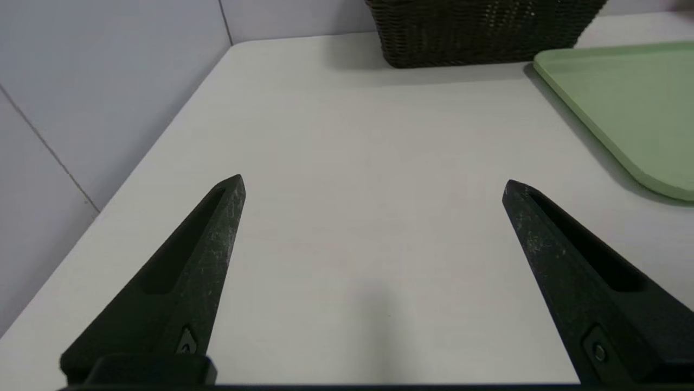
Query: Which of these two is further from the camera: the surface at x=537, y=181, the surface at x=177, y=33? Answer in JSON.
Result: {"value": "surface at x=177, y=33"}
Query: How far does the camera sit from the surface at x=386, y=312 in centimetres? Answer in JSON.
Result: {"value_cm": 20.0}
Query: Pick the nearer of the surface at x=448, y=238 and the surface at x=663, y=133. Answer in JSON.
Result: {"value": "surface at x=448, y=238"}
Query: Depth to the surface at x=21, y=111, please. Report lengths in centimetres. Answer in JSON.
Result: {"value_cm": 23.5}
